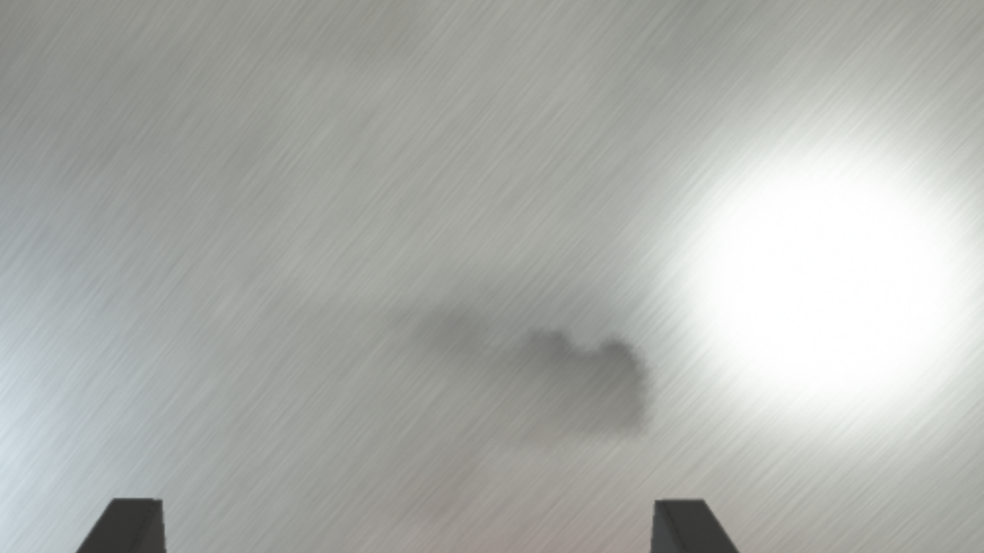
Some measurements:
lateral and vertical TCP move to pixel (x=792, y=242) (millimetres; count right and down as positive) = [+99, -22]
pixel (x=500, y=44) L/R of the gripper = right
tool-frame up/down offset to pixel (x=500, y=44) (millimetres; positive means down) = -70
pixel (x=792, y=242) approach depth from the fingertips (millimetres) = 95
